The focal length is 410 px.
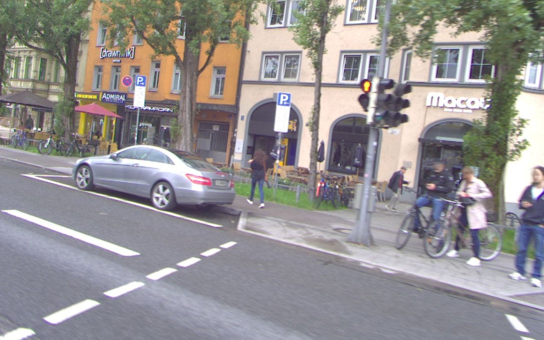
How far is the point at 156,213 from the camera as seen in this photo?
8764mm

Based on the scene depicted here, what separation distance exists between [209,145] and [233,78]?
4357 mm

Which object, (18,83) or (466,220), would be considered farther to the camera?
(18,83)

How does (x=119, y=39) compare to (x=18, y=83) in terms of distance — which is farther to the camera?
(x=18, y=83)

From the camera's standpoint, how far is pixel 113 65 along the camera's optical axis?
30174 mm

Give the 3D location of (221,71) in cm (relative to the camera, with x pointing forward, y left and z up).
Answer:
(2587, 323, 599)

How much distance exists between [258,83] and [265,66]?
110 cm

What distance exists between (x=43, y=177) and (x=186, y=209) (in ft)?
16.7

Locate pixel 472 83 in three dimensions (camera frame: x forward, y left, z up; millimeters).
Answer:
(16997, -8252, 3447)

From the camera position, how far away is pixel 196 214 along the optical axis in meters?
9.62

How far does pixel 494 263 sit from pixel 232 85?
19.1 m

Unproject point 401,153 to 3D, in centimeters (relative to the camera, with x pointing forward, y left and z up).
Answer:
(1840, -574, 70)

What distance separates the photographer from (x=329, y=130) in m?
21.3

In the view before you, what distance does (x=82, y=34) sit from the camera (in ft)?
67.7

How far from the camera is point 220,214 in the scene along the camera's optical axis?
10.3m

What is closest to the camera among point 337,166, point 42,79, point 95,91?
point 337,166

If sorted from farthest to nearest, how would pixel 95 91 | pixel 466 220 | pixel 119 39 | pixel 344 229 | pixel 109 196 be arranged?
1. pixel 95 91
2. pixel 119 39
3. pixel 109 196
4. pixel 344 229
5. pixel 466 220

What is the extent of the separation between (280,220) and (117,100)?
21.4 metres

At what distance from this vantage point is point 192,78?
16525 millimetres

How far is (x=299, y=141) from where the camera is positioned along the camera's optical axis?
873 inches

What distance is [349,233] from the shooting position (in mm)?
8990

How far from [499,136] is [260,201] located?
6165mm

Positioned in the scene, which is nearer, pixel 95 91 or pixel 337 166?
pixel 337 166
